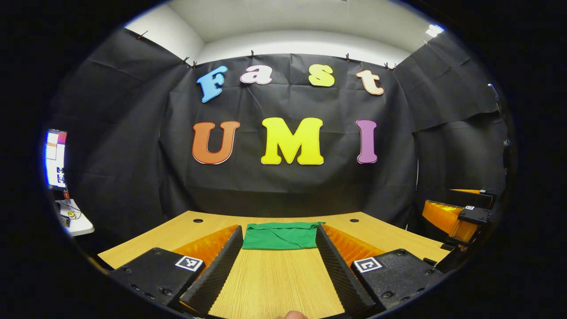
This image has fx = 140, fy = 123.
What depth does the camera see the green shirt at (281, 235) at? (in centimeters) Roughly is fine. Somewhere near 48 centimeters.
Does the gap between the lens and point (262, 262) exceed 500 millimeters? no
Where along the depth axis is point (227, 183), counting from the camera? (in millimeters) About 691 millimeters from the camera.
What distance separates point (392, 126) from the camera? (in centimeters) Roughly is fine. Depth: 71 centimeters.
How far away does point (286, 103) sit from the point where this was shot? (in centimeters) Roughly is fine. Looks like 72 centimeters.
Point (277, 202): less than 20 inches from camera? no
